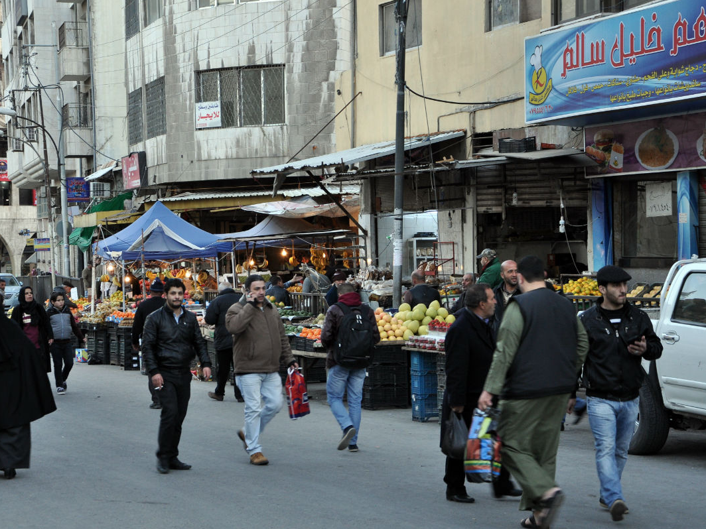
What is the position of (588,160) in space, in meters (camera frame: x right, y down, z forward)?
(4.01, -1.77, 16.32)

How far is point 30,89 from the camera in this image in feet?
143

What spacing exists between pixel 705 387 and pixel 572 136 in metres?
9.33

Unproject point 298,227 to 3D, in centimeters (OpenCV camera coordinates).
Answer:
(-139, -95, 2405)

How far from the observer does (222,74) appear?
94.3ft

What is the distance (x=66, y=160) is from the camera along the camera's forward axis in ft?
140

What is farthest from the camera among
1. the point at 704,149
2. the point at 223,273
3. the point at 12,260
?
the point at 12,260

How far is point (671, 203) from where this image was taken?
15.8m

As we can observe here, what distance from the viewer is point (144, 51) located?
31215 millimetres

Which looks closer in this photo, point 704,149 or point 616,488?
point 616,488

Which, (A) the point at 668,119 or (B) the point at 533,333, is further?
(A) the point at 668,119

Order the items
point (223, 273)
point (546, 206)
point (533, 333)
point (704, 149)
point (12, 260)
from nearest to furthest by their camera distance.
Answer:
point (533, 333) → point (704, 149) → point (546, 206) → point (223, 273) → point (12, 260)

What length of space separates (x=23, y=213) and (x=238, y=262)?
43271 mm

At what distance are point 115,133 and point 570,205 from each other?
942 inches

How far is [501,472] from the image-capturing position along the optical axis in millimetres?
7366

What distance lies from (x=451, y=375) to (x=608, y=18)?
942cm

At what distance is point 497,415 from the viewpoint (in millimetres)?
6259

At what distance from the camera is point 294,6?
2836 centimetres

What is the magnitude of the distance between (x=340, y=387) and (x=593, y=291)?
581cm

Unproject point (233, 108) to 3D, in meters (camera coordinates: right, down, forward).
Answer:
(-3.62, -4.75, 28.80)

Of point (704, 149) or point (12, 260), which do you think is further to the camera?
point (12, 260)

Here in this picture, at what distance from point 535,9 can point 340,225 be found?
10397mm

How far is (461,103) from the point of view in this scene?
64.1 ft
